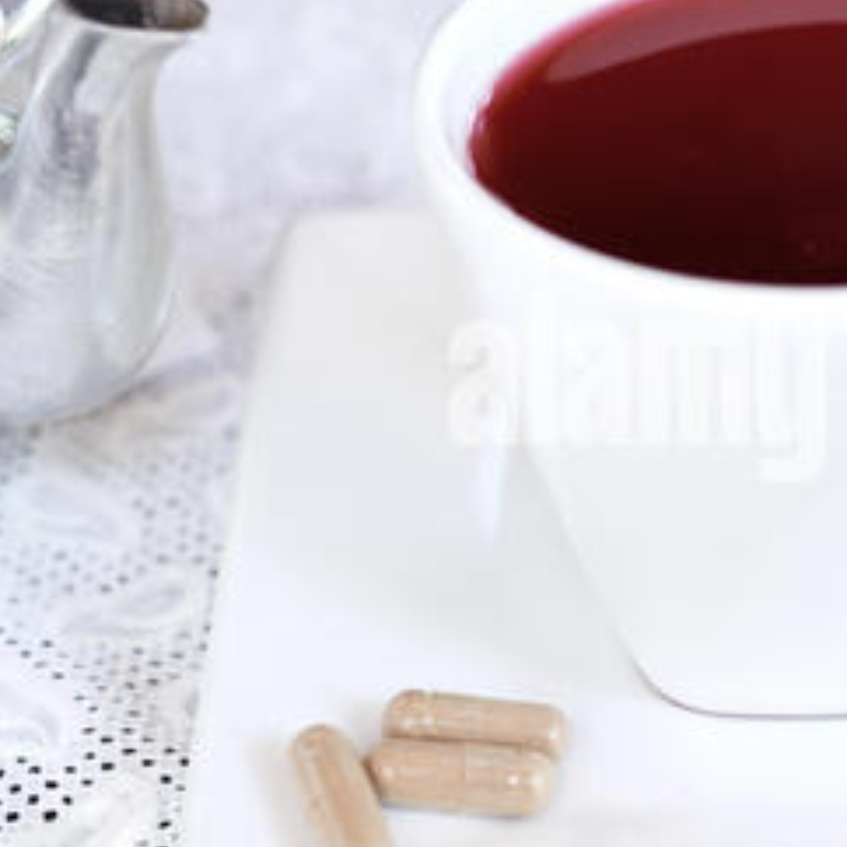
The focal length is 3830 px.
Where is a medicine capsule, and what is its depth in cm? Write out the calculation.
Position in the image: (463, 778)
Opposite edges: (369, 768), (554, 785)
Size in pixels = sqrt((554 - 369)**2 + (785 - 768)**2) = 186 px
Real size ~ 2.1 cm
Depth = focal length * real size / size in pixels = 3830 * 2.1 / 186 = 43.2 cm
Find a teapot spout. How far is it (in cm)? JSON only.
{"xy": [47, 215], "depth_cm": 47.8}
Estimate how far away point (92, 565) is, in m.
0.504
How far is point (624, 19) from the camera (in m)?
0.459
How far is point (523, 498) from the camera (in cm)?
48.2
